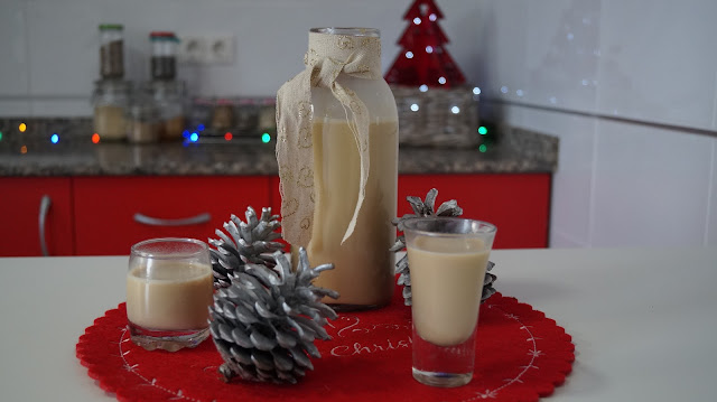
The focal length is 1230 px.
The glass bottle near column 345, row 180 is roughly 0.084 m across.
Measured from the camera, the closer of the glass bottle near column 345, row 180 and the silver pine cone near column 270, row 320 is the silver pine cone.
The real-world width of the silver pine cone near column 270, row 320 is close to 0.077 m.
